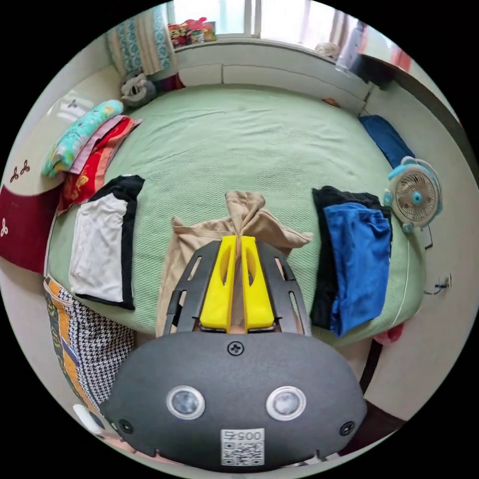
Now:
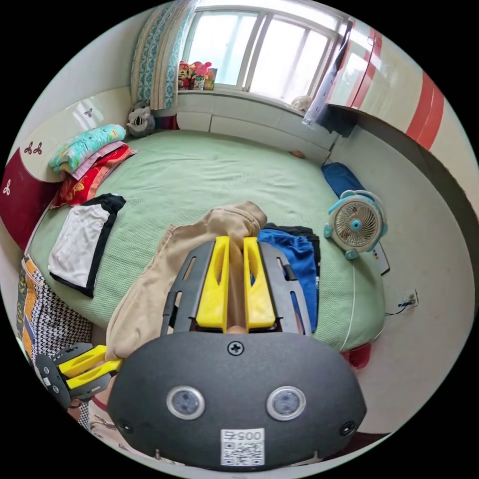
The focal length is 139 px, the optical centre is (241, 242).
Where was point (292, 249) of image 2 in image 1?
[371, 226]
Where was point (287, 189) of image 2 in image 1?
[337, 144]
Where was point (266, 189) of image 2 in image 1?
[317, 144]
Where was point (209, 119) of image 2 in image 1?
[220, 70]
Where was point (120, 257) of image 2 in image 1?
[156, 255]
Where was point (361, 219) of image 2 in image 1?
[421, 192]
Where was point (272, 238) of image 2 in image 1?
[356, 215]
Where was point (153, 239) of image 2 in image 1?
[194, 224]
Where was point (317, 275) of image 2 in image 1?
[390, 256]
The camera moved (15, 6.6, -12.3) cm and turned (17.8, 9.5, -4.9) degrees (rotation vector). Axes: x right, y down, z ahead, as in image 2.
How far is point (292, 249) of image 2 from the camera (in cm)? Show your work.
Match in image 1: (371, 226)
Lens distortion: too large to triangulate
Depth by eye ≈ 49.4 cm
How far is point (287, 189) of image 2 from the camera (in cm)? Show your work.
Match in image 1: (337, 144)
Lens distortion: too large to triangulate
Depth by eye ≈ 89.5 cm
